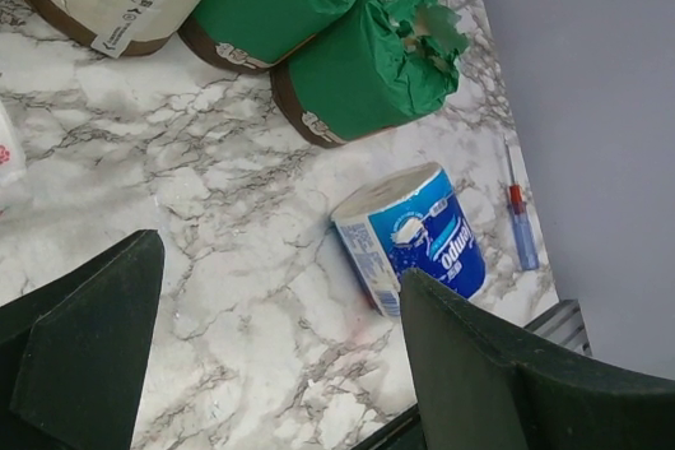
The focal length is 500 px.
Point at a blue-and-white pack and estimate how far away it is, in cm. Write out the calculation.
Position in the image: (401, 223)
Opposite edges: (357, 269), (465, 220)
Size in pixels = sqrt((465 - 357)^2 + (269 - 220)^2) = 119 px
True size ≈ 10.5 cm
Depth = focal length * true size / size in pixels = 500 * 10.5 / 119 = 44.1 cm
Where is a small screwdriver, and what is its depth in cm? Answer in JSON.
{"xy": [522, 233], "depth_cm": 69.0}
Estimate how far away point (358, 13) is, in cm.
37.8
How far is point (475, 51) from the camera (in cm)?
71.2
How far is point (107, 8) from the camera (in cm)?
30.7
